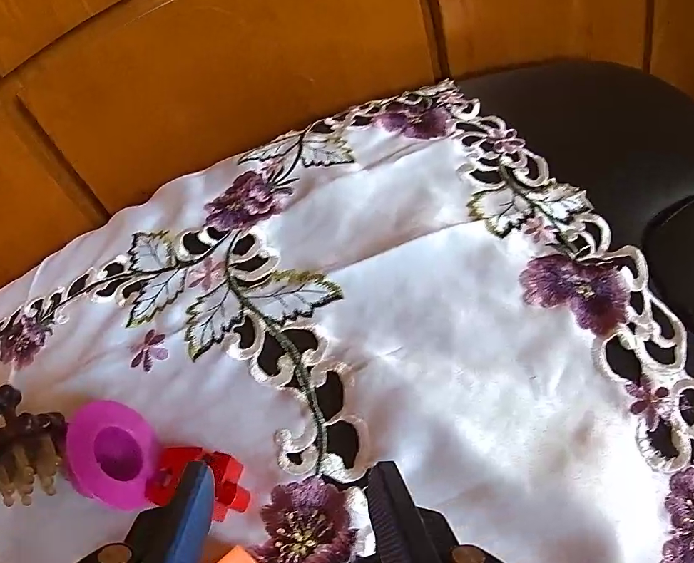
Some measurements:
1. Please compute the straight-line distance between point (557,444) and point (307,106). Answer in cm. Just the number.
36.4
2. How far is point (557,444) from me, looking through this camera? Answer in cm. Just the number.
16.6
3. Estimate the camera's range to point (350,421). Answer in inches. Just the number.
7.6
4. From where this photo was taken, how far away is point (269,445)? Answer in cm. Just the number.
19.5
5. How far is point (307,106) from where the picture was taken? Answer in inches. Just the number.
16.1
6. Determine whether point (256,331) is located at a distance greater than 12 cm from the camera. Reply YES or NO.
YES
